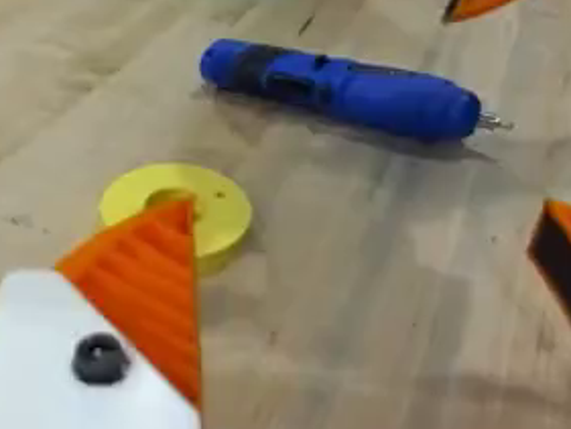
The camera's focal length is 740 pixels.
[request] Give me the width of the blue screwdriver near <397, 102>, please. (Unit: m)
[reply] 0.042 meters
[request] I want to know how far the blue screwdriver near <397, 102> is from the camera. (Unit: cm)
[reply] 51.4 centimeters
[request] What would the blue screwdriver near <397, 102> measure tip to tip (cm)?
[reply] 23.8 centimeters
